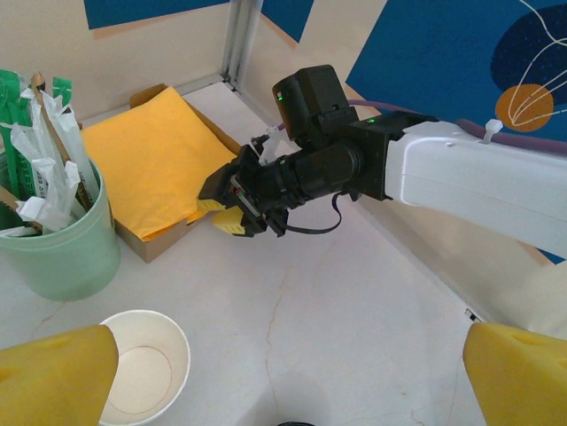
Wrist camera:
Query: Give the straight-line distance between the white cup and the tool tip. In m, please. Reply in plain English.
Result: Around 0.320 m, I'd say.
